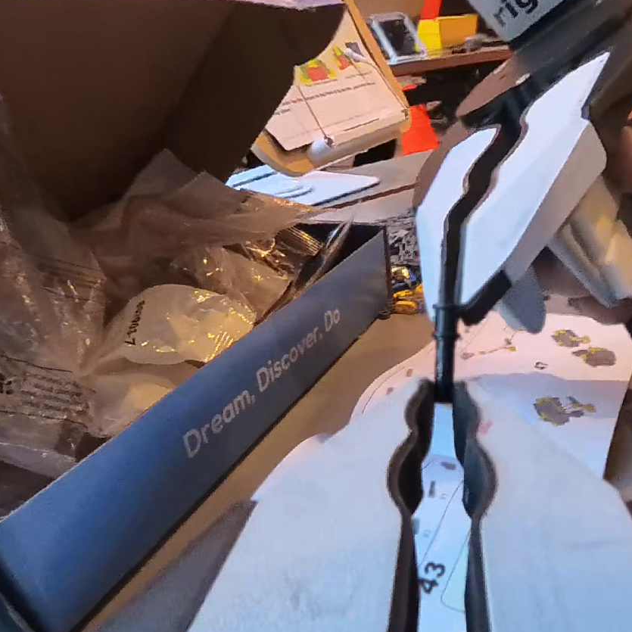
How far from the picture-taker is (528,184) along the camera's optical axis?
0.163 m

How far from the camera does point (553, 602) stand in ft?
0.222

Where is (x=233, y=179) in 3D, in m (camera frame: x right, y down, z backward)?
(-0.081, -0.141, -0.751)

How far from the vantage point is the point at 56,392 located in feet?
0.781

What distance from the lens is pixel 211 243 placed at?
0.369 m

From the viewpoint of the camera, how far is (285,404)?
339 millimetres

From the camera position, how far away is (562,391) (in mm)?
296

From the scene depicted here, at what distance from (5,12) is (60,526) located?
0.206m

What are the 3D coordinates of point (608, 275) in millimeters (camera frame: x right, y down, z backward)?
(89, -13, -179)

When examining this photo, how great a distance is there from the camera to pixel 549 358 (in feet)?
1.130

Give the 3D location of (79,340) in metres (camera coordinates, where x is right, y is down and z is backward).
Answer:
(-0.092, 0.014, -0.274)

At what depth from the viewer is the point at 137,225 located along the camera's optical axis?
0.359 metres

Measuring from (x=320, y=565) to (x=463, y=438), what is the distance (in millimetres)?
48

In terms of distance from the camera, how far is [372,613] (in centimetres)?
7.1
